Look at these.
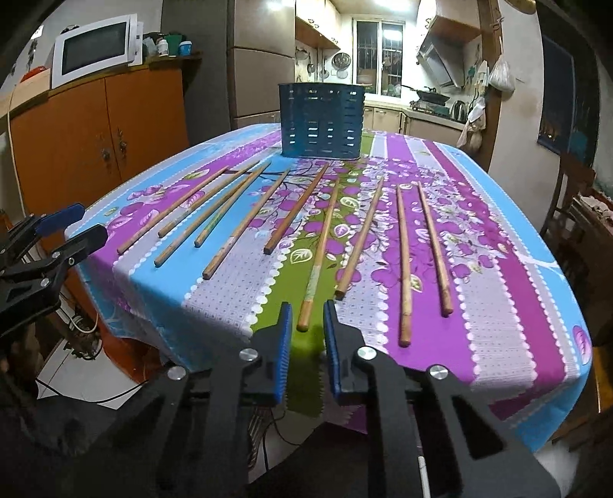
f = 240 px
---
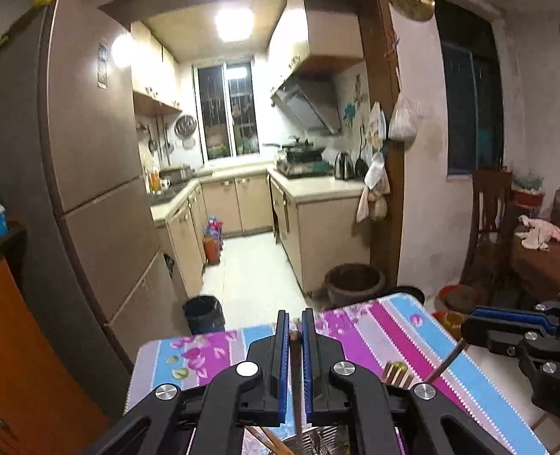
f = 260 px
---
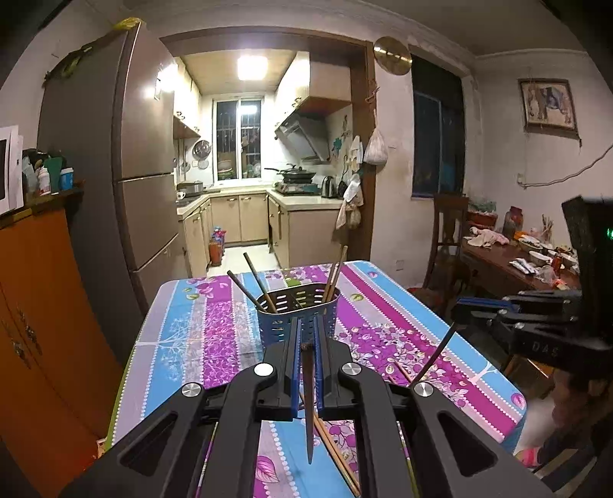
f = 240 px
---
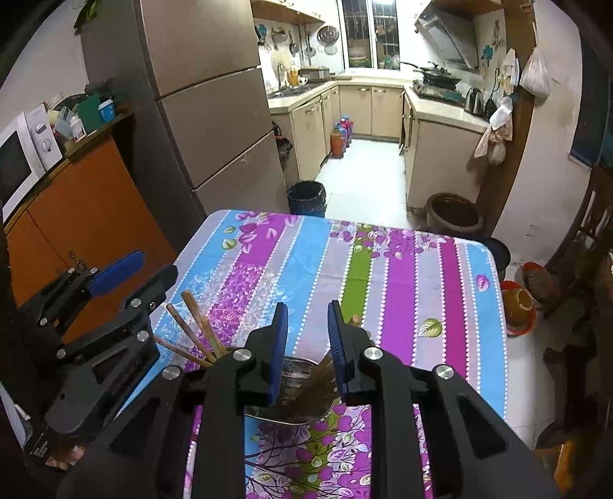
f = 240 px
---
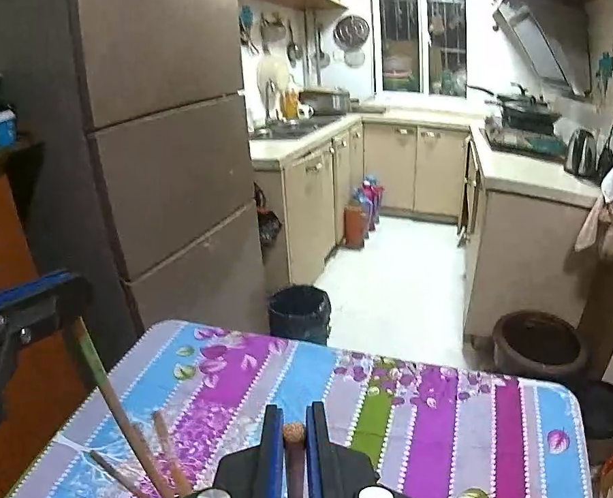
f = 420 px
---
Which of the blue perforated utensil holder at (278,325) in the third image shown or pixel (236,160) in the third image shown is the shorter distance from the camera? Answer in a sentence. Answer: The blue perforated utensil holder at (278,325) in the third image shown is the nearer one.
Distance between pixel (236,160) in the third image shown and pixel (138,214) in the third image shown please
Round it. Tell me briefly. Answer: Around 116 inches.
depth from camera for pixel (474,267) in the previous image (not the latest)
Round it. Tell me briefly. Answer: Somewhere near 17 inches.
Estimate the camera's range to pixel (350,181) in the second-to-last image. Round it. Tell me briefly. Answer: 81 inches from the camera.
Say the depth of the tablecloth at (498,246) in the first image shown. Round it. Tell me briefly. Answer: Approximately 8 inches.
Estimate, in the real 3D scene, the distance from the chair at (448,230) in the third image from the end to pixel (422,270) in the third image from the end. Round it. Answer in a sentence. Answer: I get 18 inches.
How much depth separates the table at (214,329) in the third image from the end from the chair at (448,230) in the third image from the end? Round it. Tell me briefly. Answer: 52 inches, approximately.
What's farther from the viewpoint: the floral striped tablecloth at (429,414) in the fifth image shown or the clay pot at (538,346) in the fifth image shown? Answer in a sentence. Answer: The clay pot is the more distant one.
